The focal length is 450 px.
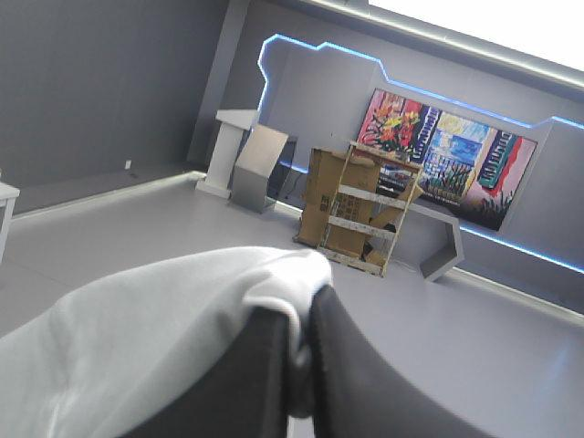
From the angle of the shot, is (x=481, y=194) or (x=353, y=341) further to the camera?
(x=481, y=194)

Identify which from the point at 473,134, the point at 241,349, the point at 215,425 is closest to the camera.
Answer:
the point at 215,425

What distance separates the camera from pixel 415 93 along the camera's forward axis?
5.443 metres

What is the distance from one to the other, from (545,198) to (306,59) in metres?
3.306

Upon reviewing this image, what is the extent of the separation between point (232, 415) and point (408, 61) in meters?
5.792

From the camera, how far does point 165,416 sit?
0.210ft

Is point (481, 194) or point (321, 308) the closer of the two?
point (321, 308)

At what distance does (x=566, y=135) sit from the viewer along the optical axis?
16.359ft

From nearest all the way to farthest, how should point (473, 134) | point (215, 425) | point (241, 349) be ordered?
point (215, 425)
point (241, 349)
point (473, 134)

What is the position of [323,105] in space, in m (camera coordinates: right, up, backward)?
(0.424, 1.207, -5.886)

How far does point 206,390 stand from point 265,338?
0.062 ft

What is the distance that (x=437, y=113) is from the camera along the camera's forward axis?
5.374 m

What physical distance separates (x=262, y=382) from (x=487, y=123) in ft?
18.637

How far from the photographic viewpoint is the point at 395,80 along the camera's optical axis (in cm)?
551.4

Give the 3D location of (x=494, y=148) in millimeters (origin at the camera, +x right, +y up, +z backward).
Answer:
(2332, 569, -5215)

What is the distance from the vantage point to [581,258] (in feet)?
16.620

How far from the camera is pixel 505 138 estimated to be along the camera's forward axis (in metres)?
5.167

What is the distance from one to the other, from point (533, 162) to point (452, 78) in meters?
1.317

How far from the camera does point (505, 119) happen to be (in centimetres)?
515.6

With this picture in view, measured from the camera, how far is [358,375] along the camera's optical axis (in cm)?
7.6

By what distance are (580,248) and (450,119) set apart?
6.656 ft

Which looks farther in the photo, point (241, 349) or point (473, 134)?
point (473, 134)

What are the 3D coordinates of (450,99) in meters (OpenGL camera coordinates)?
(1.868, 1.149, -5.318)
